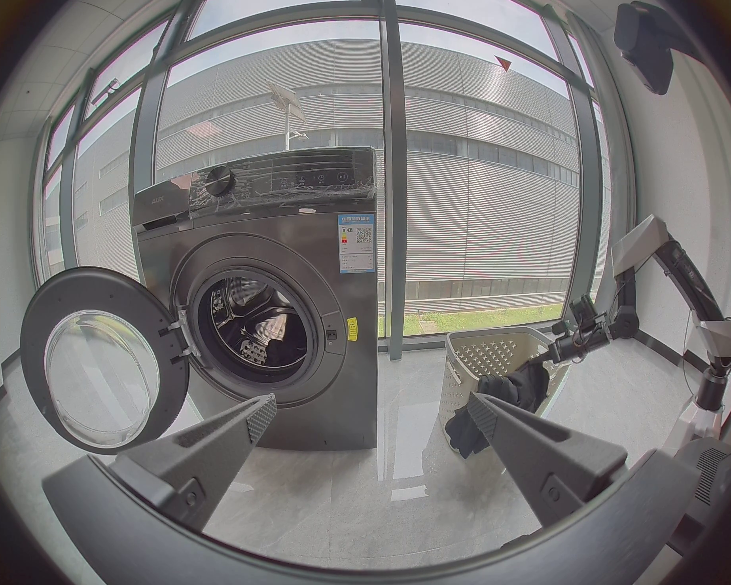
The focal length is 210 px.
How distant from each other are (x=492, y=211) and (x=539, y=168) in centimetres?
47.0

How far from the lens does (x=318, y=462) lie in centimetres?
54.0

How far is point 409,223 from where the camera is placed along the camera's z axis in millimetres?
959

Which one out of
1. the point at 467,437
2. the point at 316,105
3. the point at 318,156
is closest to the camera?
the point at 318,156

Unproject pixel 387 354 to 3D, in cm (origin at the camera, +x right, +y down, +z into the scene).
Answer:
(12.2, 34.9, 112.5)

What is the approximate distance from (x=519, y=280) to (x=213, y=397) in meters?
1.611

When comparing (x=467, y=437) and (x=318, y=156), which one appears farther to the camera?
(x=467, y=437)

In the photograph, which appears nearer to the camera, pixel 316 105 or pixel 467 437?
pixel 467 437

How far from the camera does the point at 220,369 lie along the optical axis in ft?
1.497

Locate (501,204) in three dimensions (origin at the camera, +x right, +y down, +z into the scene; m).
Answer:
(0.744, -0.481, 0.952)

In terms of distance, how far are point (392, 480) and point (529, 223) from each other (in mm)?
1421

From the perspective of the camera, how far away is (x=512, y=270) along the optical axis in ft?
3.572

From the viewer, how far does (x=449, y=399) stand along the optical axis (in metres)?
0.585

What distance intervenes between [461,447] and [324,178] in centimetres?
65.6

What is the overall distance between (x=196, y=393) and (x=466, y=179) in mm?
1411

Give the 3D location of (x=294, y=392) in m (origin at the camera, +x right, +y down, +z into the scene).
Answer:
(-0.182, 0.255, 0.482)

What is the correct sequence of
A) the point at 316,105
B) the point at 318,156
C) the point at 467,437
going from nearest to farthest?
the point at 318,156
the point at 467,437
the point at 316,105

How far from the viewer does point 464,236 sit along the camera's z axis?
0.999m

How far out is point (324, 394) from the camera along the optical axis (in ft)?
1.589

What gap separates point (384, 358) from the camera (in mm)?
1093

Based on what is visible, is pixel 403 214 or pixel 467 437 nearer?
pixel 467 437

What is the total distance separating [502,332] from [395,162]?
795 mm

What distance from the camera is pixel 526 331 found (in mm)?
636
